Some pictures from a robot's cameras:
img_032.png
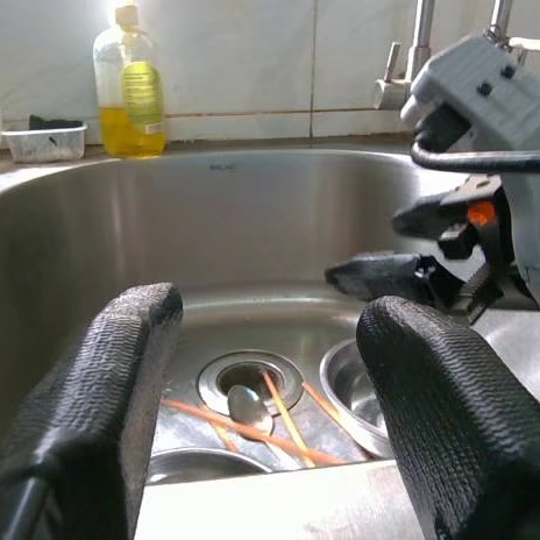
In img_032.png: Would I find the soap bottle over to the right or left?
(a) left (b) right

(a) left

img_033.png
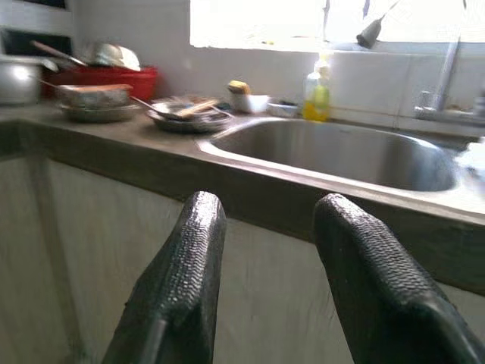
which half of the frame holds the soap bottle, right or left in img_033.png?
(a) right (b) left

(a) right

